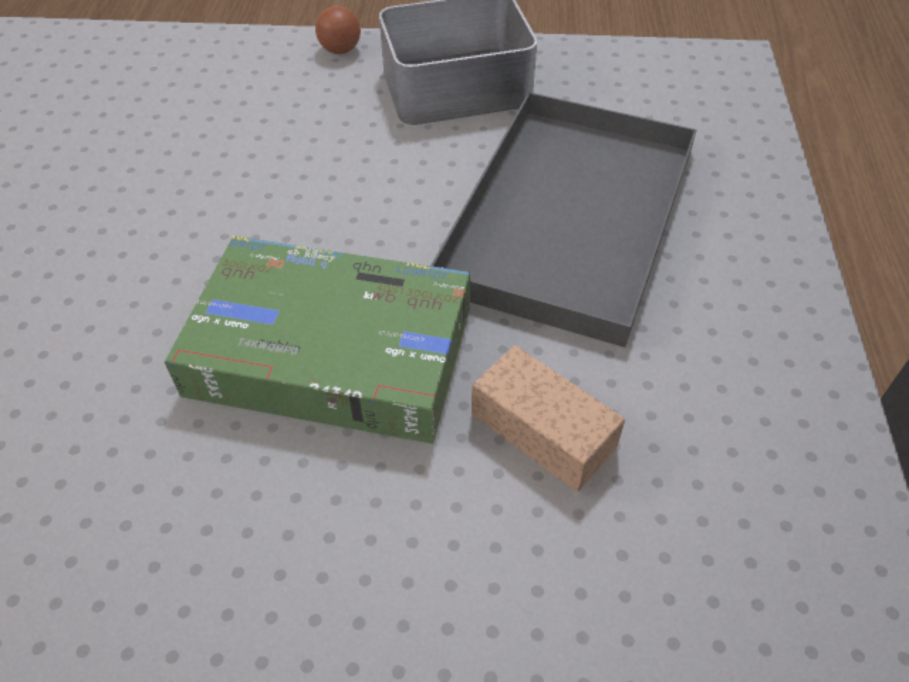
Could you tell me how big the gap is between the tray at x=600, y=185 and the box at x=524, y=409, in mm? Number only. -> 47
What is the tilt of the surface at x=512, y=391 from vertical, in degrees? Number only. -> 90
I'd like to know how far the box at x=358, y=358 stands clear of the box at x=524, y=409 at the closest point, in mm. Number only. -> 18
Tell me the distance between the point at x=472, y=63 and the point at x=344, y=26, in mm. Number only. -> 138
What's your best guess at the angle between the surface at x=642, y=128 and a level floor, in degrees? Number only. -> 90
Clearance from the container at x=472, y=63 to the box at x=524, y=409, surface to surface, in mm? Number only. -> 263
